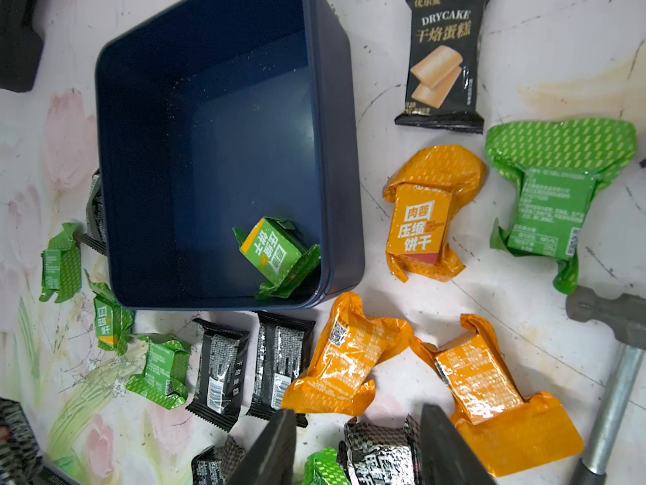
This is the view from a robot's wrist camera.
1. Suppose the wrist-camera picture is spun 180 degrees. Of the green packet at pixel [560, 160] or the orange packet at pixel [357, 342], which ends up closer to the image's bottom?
the green packet
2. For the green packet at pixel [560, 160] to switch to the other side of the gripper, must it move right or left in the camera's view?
left
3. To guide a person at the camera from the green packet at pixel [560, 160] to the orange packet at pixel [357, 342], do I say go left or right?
left
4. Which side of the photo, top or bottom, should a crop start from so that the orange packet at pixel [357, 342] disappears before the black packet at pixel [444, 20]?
bottom
